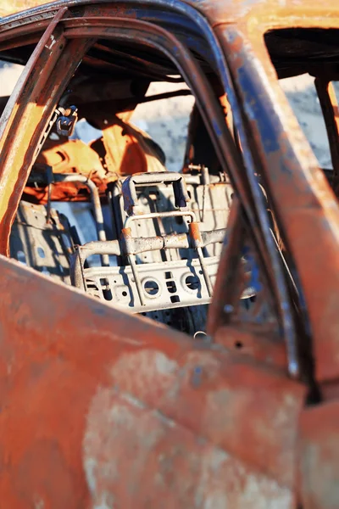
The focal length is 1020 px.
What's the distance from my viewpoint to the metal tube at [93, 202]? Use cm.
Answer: The metal tube at [93, 202] sits about 416 centimetres away.
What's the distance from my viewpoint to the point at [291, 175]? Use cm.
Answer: The point at [291, 175] sits about 237 centimetres away.
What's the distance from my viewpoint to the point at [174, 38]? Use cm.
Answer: The point at [174, 38] sits about 269 centimetres away.
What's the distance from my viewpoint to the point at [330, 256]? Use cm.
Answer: The point at [330, 256] sits about 229 centimetres away.
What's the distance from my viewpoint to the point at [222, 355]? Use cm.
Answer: The point at [222, 355] sits about 236 centimetres away.
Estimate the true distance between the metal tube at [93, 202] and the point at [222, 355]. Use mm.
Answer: Close to 1910 millimetres.
